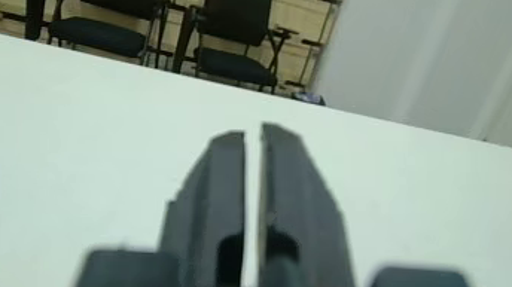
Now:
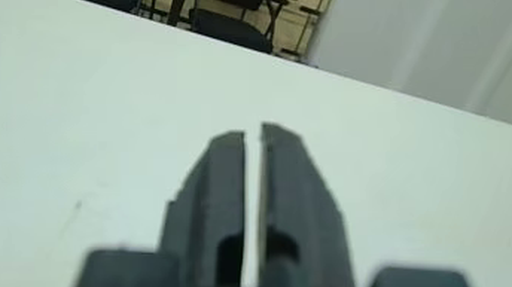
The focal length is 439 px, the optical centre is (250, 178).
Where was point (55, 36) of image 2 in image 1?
[67, 92]
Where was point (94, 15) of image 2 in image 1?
[103, 67]
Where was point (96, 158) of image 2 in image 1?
[110, 219]
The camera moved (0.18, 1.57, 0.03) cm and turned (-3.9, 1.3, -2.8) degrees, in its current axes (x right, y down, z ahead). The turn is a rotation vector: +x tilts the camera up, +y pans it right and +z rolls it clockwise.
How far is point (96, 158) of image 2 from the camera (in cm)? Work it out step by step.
Same point in image 1: (110, 219)
Lens distortion: small
Corrected for the turn = (110, 219) rotated by (3.9, -1.3, 2.8) degrees = (98, 182)
Disparity in y = 182 − 158 = 24 px
Pixels from centre = 182 − 178 = 4 px
Depth = (focal length × move down − pixels from centre × move ahead) / disparity = (439 × 1.57 − 4 × 0.03) / 24 = (689.23 − 0.12) / 24 = 689.11 / 24 = 28.7 cm
